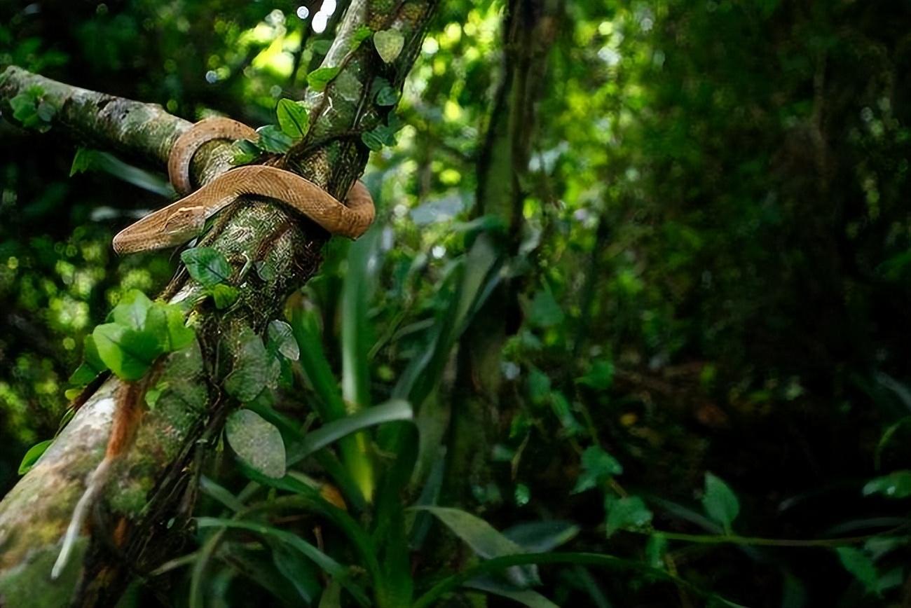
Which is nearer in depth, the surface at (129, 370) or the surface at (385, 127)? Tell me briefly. Looks like the surface at (129, 370).
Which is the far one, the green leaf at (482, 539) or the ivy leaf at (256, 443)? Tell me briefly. Looks like the green leaf.
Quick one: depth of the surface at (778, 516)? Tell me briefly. Roughly 178.6 centimeters from the viewpoint.
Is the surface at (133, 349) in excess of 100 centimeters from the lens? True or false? False
